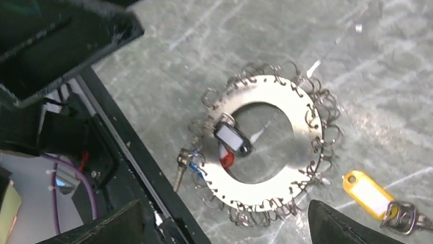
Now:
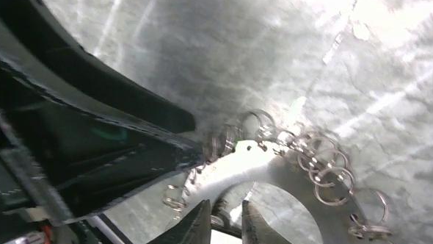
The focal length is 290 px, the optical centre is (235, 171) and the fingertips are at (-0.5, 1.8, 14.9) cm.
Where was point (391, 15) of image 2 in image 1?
[375, 21]
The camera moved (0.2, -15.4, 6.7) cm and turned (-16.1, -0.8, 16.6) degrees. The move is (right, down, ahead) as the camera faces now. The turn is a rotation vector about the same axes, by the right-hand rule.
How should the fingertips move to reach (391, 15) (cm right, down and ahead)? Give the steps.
Same point in image 1: (375, 21)
Lens distortion: small
Corrected for the turn = (375, 21) rotated by (16.1, 0.8, -16.6) degrees = (341, -152)
Parallax in y = -152 − 15 = -167 px
Pixels from centre = -152 − 171 = -323 px
Depth = (focal length × move down − pixels from centre × move ahead) ÷ parallax = (290 × (-15.4) − (-323) × 6.7) ÷ (-167) = (-4466 − (-2164.1)) ÷ (-167) = -2301.9 ÷ (-167) = 13.8 cm
Right of the camera ≈ 7.6 cm
Down from the camera ≈ -7.5 cm
From the fingertips = (right, down, depth) − fingertips = (7.6, -7.5, 13.8) − (-0.5, 1.8, 14.9) = (8.1, -9.3, -1.1) cm
If I closed now, would that point be between the fingertips? no
